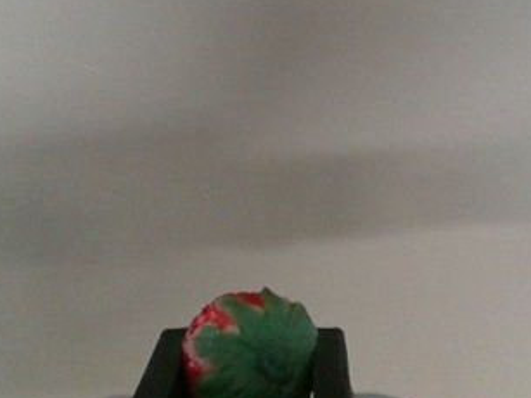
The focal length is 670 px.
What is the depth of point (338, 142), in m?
0.211
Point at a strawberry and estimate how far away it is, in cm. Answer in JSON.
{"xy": [248, 346], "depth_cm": 14.3}
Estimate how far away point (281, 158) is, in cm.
21.5
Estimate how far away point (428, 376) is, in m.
0.258
